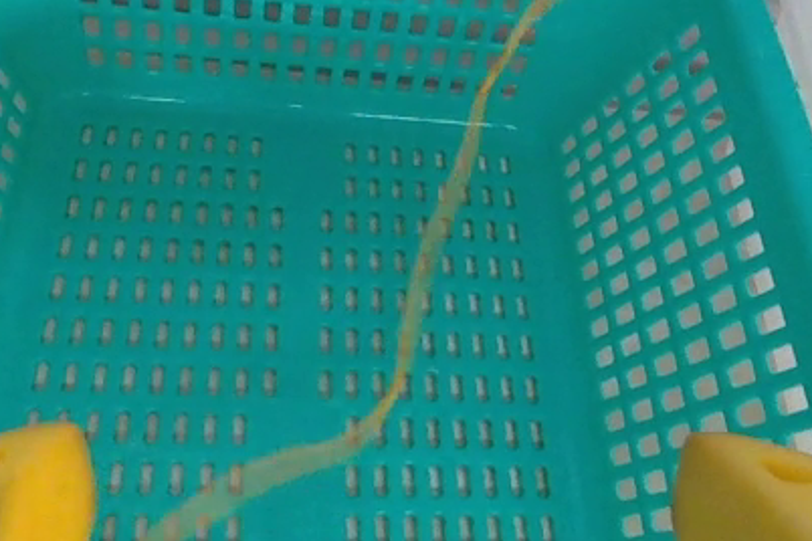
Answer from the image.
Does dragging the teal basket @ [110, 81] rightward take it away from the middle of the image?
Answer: no
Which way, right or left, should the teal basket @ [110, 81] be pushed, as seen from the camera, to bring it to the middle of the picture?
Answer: right
